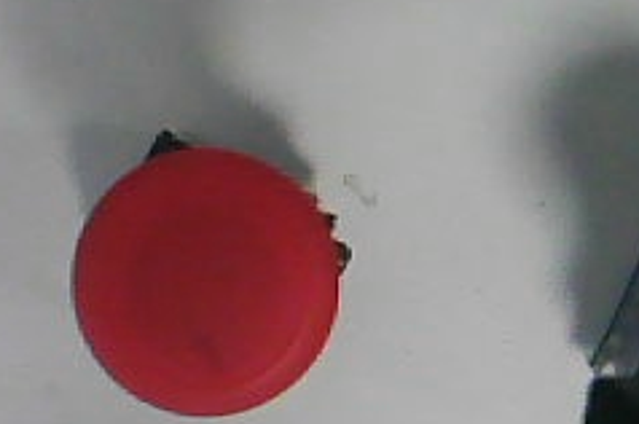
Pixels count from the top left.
The span of the red button at pixel (208,269) from edge to edge is 1.5 inches.
